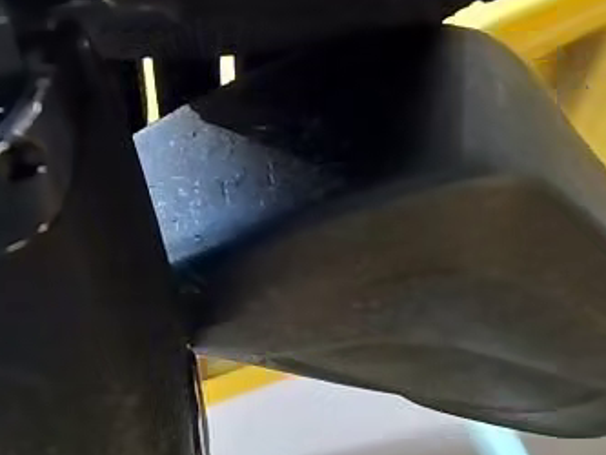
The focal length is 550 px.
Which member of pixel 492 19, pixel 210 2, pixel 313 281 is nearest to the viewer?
pixel 210 2

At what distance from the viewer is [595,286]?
102mm

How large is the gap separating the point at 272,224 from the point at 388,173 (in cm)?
1.7

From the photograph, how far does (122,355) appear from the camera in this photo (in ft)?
0.229

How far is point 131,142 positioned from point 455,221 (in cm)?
4.6

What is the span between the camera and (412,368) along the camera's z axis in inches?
4.22

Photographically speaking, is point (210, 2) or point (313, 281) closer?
point (210, 2)

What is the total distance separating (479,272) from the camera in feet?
0.297

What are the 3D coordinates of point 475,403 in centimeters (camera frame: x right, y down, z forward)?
(3.4, 3.5, 12.0)

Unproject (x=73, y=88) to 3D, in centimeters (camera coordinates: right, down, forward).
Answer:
(-2.5, -1.5, 5.7)

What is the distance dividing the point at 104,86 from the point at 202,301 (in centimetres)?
3.7

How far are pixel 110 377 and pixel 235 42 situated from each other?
0.151ft

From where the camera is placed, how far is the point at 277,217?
79 mm

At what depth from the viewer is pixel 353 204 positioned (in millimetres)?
78

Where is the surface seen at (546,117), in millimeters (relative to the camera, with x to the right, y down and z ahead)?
(38, -18, 93)

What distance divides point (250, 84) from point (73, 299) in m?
0.048

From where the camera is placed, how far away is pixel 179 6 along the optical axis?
6.0 cm

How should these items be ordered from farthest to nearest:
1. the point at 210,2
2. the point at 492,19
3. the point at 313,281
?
the point at 492,19 > the point at 313,281 > the point at 210,2

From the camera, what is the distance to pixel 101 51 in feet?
0.209

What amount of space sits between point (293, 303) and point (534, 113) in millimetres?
47

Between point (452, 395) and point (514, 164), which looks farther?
point (452, 395)

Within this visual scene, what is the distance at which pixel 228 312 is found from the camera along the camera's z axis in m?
0.086

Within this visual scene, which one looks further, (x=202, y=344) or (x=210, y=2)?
(x=202, y=344)
